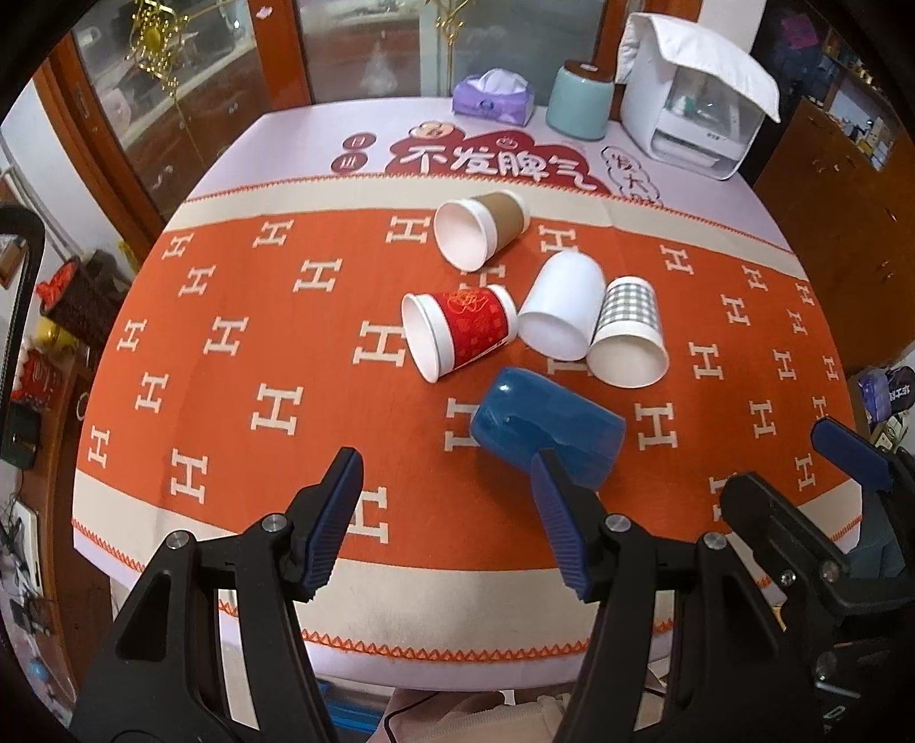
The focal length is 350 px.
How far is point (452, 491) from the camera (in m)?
0.264
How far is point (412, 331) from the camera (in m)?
0.303
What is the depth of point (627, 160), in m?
0.495
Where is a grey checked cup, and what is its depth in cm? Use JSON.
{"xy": [629, 332], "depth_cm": 25.2}
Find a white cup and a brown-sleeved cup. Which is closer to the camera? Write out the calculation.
White cup: at (564, 306), depth ≈ 27.5 cm
Brown-sleeved cup: at (481, 229), depth ≈ 30.8 cm
Compare the depths: 27.5 < 30.8
Answer: white cup
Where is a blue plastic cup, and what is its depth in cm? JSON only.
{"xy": [546, 426], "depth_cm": 22.8}
